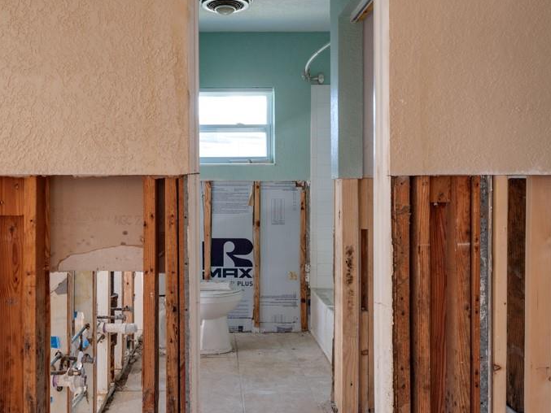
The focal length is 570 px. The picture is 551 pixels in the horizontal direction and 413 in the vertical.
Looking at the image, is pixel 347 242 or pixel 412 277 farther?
pixel 347 242

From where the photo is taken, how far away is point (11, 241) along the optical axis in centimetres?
204

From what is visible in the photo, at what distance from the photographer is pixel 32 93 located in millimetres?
1934

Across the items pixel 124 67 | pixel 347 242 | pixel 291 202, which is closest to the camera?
pixel 124 67

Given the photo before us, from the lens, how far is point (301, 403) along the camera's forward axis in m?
3.41

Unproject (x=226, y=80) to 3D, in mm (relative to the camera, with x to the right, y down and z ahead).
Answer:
(-484, -1187, 5302)

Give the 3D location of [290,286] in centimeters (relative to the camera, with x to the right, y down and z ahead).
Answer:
(11, 69, 500)

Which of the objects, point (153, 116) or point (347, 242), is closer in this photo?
point (153, 116)

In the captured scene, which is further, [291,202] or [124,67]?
[291,202]

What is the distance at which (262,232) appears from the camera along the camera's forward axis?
498 centimetres

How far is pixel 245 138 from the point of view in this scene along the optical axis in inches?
213

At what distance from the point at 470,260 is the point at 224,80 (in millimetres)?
3632

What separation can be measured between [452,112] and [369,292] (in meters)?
1.50

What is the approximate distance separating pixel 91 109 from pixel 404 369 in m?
1.47

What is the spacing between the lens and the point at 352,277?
3280mm

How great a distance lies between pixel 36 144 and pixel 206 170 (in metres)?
3.34

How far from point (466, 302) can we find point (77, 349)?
1831mm

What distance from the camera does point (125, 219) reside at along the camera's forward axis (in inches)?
83.7

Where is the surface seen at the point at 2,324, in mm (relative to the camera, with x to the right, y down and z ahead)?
(-1028, 443, 2042)

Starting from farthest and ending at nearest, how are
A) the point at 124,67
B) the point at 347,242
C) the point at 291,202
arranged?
the point at 291,202, the point at 347,242, the point at 124,67

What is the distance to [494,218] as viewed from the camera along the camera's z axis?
215cm

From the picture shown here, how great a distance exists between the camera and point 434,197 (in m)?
2.17

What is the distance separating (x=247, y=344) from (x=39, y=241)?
9.44 feet
